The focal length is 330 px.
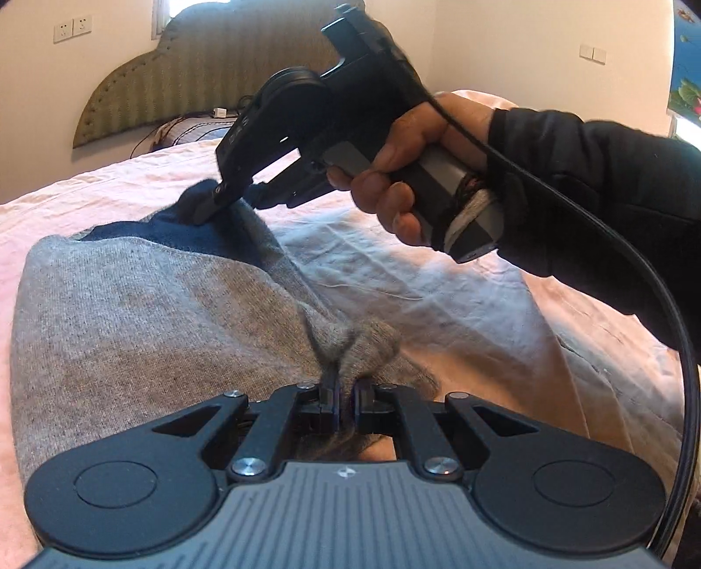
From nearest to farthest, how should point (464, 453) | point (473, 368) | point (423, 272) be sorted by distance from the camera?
point (464, 453) → point (473, 368) → point (423, 272)

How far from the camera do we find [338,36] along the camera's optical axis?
15.8 cm

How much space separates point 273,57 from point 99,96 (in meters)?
0.814

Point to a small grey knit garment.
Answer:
[131,315]

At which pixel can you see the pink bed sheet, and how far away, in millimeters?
[438, 285], 243 millimeters

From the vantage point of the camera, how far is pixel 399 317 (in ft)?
0.702

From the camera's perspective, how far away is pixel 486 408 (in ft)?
0.273

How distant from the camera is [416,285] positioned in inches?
9.50

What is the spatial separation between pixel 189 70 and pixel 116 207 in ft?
3.723

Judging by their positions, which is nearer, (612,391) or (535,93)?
(612,391)

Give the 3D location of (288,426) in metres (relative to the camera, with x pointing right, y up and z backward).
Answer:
(-0.014, -0.034, -0.078)

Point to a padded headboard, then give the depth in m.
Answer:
[197,74], 1.068 m

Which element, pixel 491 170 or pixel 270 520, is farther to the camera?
pixel 491 170

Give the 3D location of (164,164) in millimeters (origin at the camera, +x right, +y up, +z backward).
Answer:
(-320, 227, -489)

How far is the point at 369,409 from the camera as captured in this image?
99 mm

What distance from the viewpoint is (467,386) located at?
6.73 inches

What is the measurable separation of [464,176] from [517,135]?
0.040m

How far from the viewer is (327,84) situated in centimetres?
16.2

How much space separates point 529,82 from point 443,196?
6.983ft

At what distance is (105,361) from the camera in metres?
0.114
